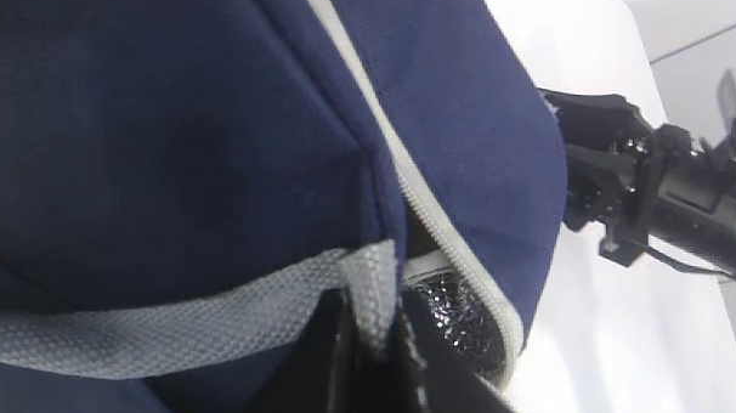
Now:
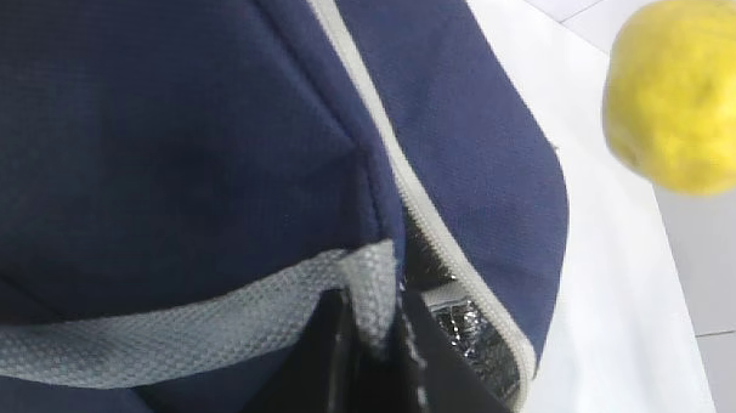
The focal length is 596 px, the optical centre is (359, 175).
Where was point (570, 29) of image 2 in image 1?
out of view
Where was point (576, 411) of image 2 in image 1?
[598, 360]
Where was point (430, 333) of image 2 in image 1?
on the gripper
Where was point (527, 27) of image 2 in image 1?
out of view
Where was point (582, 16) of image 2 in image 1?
out of view
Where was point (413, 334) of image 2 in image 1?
on the gripper
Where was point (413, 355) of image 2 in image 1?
on the gripper
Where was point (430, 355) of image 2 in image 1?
on the gripper
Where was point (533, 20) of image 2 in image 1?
out of view
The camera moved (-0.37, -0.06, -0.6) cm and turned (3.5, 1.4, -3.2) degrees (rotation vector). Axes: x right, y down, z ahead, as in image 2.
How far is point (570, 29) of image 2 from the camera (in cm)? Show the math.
In image 1: out of view, so can't triangulate
Depth by eye ~ 81.7 cm
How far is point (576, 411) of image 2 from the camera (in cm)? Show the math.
In image 1: (598, 360)
Lens distortion: small
With the camera's turn undone = (598, 360) rotated by (-3.5, -1.4, 3.2) degrees = (574, 412)
Disparity in x = 574 - 576 = -2 px, too small to triangulate
Depth by eye ~ 54.4 cm
